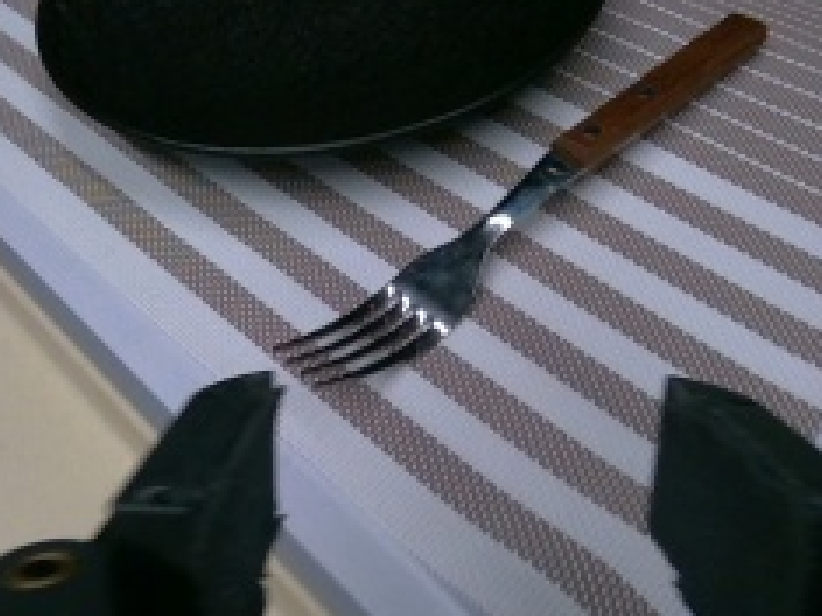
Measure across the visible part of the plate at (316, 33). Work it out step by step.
Real size ~ 17.8 cm
Opposite edges: (40, 52), (568, 52)
Size in the image = 568 - 40 = 528 px
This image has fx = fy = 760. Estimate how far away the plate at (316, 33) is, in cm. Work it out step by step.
Depth = focal length * real size / size in the image = 760 * 17.8 / 528 = 25.6 cm
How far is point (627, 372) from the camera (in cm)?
20.0
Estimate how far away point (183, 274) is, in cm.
23.1
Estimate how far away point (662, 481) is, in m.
0.100
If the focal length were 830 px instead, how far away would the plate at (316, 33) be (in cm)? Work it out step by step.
Depth = focal length * real size / size in the image = 830 * 17.8 / 528 = 28.0 cm
